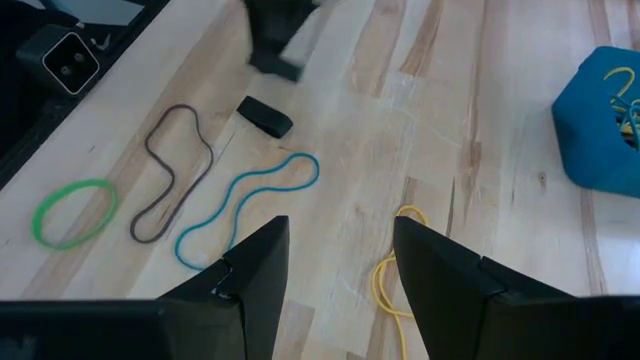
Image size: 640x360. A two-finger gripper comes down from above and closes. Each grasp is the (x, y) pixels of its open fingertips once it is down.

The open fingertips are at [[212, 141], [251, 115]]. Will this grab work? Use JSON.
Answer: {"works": false, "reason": "finger_hits_object"}

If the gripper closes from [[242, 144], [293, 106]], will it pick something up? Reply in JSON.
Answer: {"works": true}

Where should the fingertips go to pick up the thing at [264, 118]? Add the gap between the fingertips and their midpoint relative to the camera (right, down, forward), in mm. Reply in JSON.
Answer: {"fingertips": [[249, 135], [277, 107]], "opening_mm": 42, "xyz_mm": [-51, -54, 311]}

